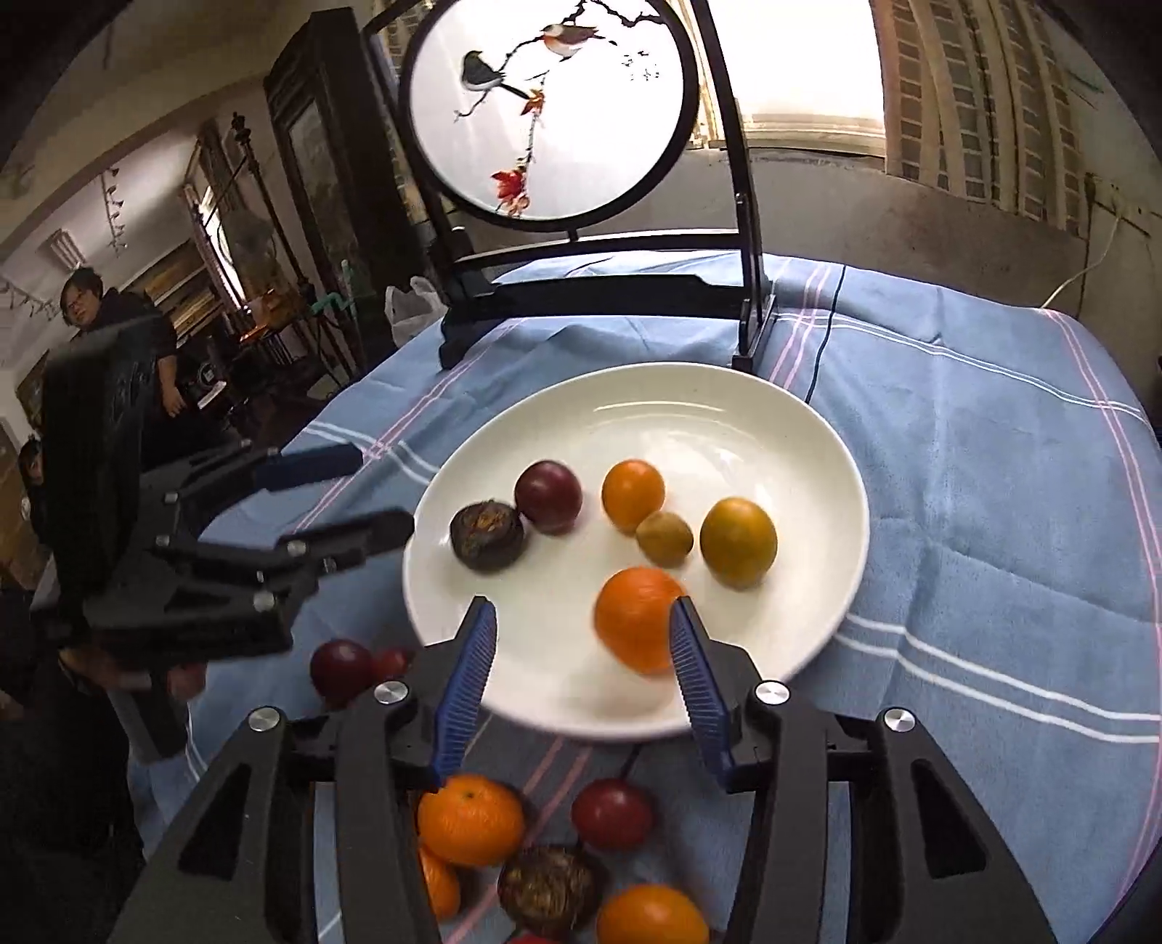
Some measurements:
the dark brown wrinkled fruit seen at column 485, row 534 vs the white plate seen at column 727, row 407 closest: The dark brown wrinkled fruit
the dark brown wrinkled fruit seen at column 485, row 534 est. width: 4 cm
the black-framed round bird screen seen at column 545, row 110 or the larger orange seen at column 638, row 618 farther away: The black-framed round bird screen
